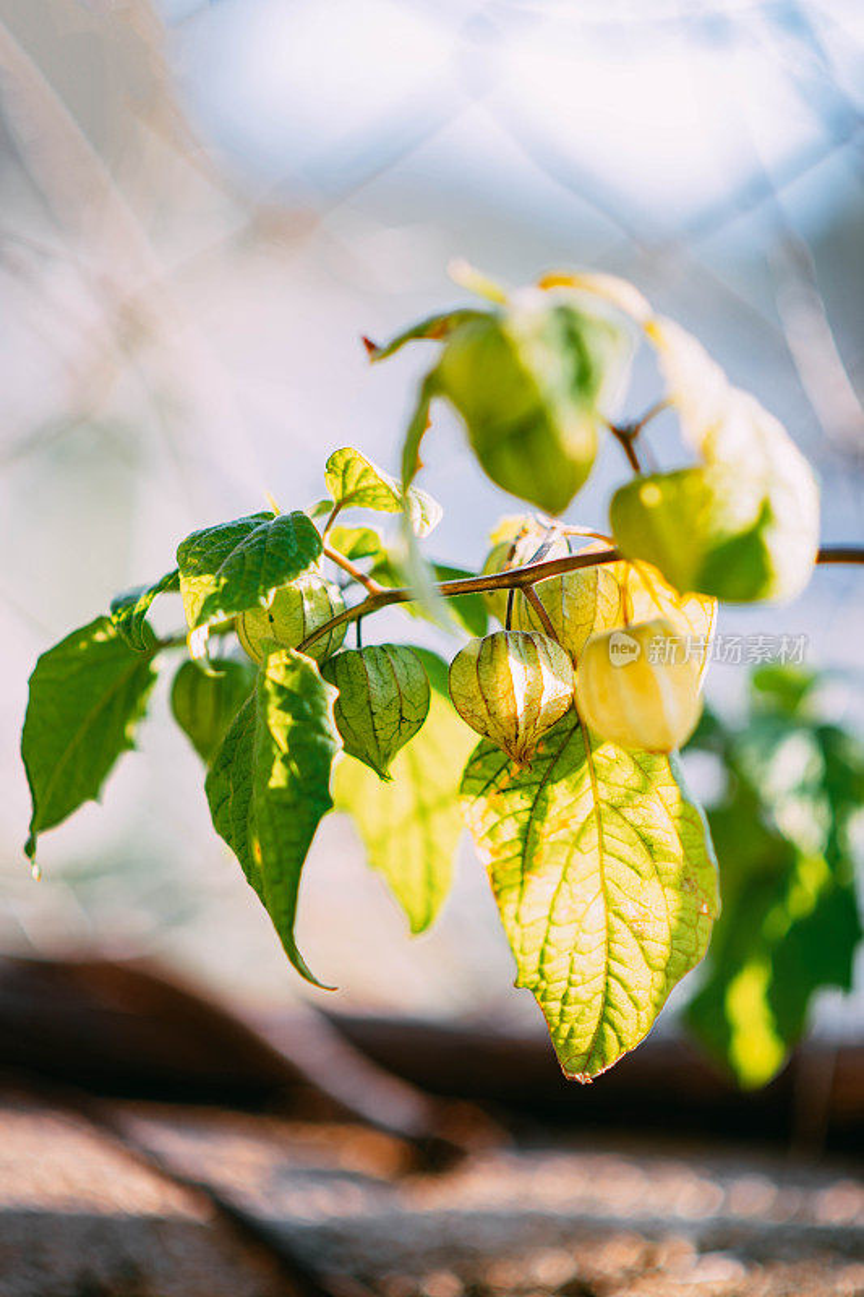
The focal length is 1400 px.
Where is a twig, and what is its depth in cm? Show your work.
Location: (466, 589)
Edges: (300, 644), (618, 553)
Span in pixels = sqrt((618 - 300)^2 + (644 - 553)^2) = 331 px
Physical span ≈ 6.1 cm
Depth = focal length * physical span / span in pixels = 1400 * 6.1 / 331 = 25.8 cm
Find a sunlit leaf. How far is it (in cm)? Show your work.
Location: (80, 719)
Edges: (31, 855), (114, 624)
Span in pixels = sqrt((114 - 31)^2 + (855 - 624)^2) = 245 px
Physical span ≈ 5.5 cm
Depth = focal length * physical span / span in pixels = 1400 * 5.5 / 245 = 31.4 cm
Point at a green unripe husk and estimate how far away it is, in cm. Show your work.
Location: (378, 701)
Edges: (378, 644), (378, 774)
Span in pixels = 774 - 644 = 130 px
Physical span ≈ 2.6 cm
Depth = focal length * physical span / span in pixels = 1400 * 2.6 / 130 = 28.0 cm
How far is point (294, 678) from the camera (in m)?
0.26
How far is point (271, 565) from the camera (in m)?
0.26
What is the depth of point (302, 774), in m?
0.25
